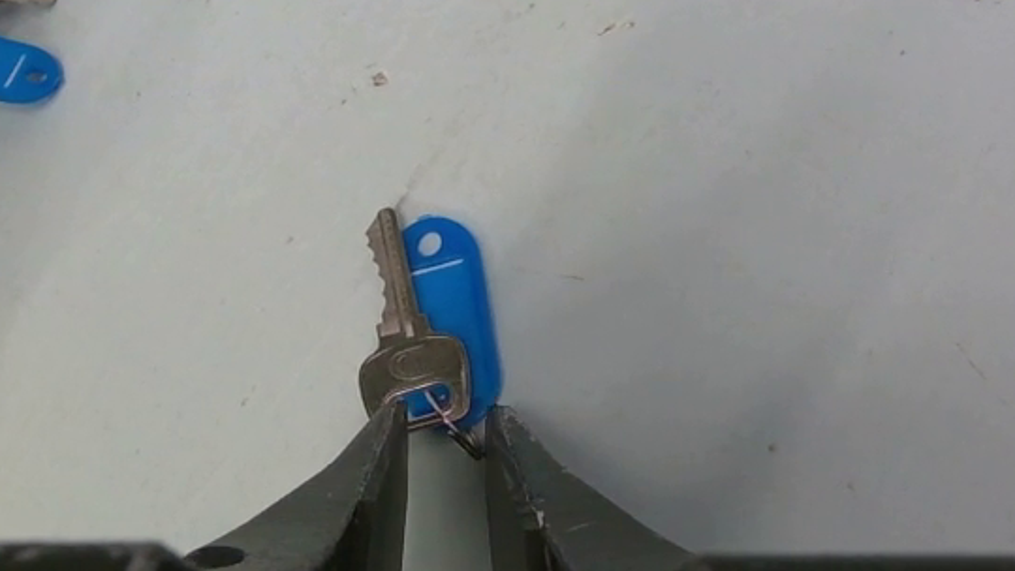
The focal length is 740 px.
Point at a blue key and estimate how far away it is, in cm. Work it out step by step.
Pixel: (438, 246)
Opposite edges: (431, 327), (491, 313)
Apparent size = sqrt((491 - 431)**2 + (327 - 313)**2) = 62 px
Actual size ~ 1.4 cm
Distance from the camera = focal length * actual size / apparent size = 740 * 1.4 / 62 = 16.7 cm
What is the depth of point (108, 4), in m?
0.225
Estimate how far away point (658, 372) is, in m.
0.149
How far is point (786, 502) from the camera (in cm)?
13.6
